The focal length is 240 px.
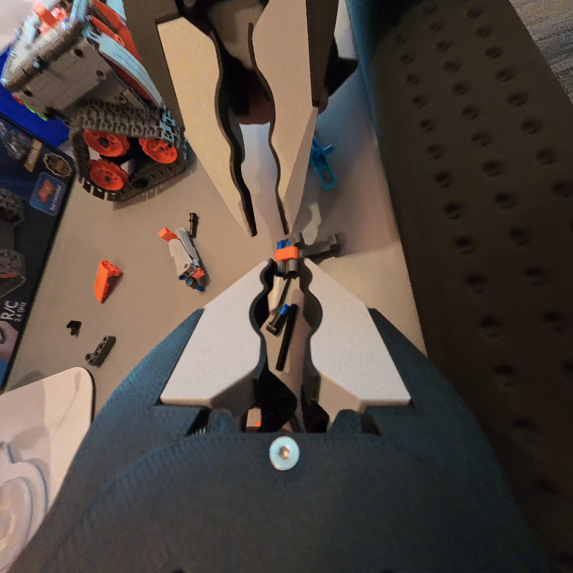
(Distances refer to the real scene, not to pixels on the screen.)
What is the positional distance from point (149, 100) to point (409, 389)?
0.327 m

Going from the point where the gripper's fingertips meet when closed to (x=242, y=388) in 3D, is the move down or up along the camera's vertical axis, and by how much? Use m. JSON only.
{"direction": "down", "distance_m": 0.044}

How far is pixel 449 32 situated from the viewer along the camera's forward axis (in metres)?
0.169

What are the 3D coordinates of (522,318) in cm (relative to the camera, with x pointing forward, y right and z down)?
(11.2, 11.0, 1.5)

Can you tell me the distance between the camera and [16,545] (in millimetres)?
191

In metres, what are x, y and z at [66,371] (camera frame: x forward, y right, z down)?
(0.240, -0.219, 0.085)

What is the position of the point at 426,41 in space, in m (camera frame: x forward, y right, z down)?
(0.174, 0.101, -0.177)

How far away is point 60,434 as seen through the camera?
219 millimetres

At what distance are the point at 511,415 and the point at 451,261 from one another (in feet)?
0.244

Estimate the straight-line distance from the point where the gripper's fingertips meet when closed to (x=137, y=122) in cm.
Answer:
21.6

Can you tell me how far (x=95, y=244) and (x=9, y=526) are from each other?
26.7 cm

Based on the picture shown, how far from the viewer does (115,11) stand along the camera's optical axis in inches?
8.33

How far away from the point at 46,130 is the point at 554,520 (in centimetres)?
65.8

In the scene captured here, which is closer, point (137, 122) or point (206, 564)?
point (206, 564)

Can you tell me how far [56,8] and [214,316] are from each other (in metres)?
0.309

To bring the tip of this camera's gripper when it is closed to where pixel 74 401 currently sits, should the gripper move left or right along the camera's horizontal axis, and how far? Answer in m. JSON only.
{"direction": "left", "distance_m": 0.198}

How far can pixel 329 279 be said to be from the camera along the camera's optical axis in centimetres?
11.3

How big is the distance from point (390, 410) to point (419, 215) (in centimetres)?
12.4

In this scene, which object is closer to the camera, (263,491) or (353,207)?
(263,491)

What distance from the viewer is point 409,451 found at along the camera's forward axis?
53 millimetres

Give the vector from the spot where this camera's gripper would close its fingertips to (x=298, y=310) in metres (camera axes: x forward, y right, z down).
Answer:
(0.023, 0.009, 0.033)

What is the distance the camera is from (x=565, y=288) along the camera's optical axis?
109 millimetres

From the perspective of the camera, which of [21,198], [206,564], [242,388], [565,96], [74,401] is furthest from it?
[21,198]

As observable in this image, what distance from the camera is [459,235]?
13.1cm

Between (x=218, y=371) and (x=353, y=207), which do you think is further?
(x=353, y=207)

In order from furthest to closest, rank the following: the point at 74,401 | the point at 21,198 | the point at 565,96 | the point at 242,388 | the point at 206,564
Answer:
the point at 21,198, the point at 74,401, the point at 565,96, the point at 242,388, the point at 206,564

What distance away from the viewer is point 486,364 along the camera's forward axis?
0.112 meters
